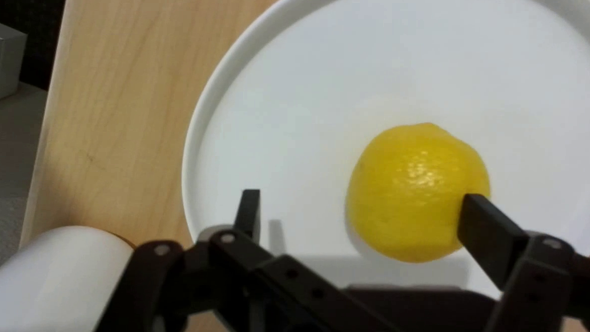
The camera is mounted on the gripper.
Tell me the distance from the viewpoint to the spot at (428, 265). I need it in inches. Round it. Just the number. 10
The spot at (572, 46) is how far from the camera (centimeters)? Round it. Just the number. 18
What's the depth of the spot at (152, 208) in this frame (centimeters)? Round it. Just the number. 24
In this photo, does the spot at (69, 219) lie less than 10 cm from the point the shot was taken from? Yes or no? no
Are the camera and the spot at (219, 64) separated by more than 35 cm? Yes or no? no
